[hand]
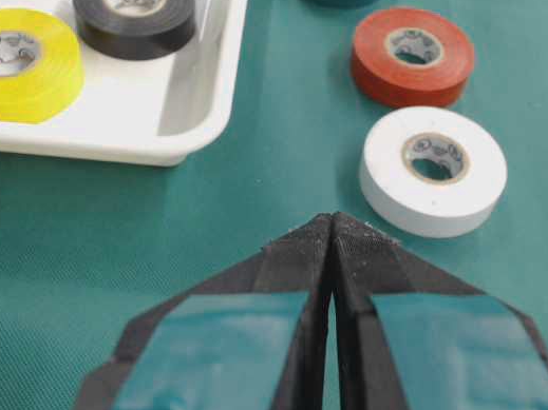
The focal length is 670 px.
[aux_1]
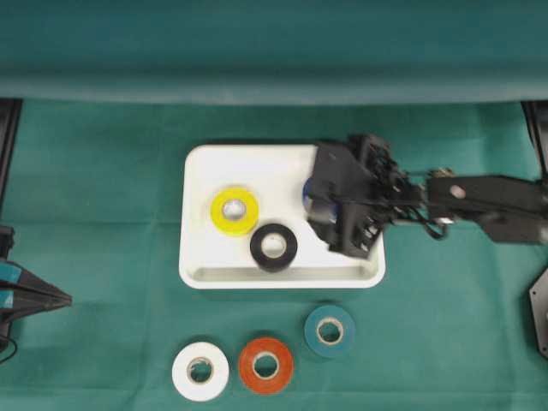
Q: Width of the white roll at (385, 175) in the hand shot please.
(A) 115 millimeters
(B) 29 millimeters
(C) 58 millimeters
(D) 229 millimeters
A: C
